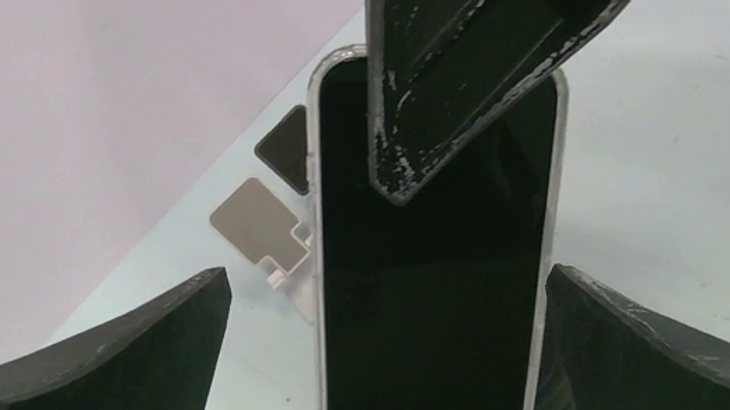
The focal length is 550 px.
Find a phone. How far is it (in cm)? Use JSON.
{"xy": [432, 283], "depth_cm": 17.5}
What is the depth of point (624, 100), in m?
0.524
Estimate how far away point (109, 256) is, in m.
0.720
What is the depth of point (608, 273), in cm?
43.2
